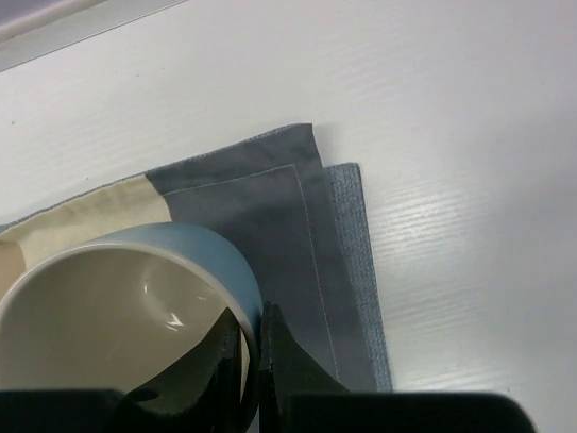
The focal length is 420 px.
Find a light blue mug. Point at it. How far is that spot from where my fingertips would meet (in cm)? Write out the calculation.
Where the fingertips would meet: pixel (254, 312), depth ≈ 14.9 cm
Light blue mug: pixel (104, 314), depth ≈ 17.5 cm
Forward = object depth - fingertip depth = 17.5 - 14.9 = 2.6 cm
Right of the fingertips ≈ -6.3 cm
Down from the fingertips ≈ 0.4 cm
Distance = √(forward² + right² + down²) = √(2.6² + (-6.3)² + 0.4²) = 6.8 cm
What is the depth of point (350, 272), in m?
0.249
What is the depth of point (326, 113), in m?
0.251
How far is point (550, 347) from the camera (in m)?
0.234
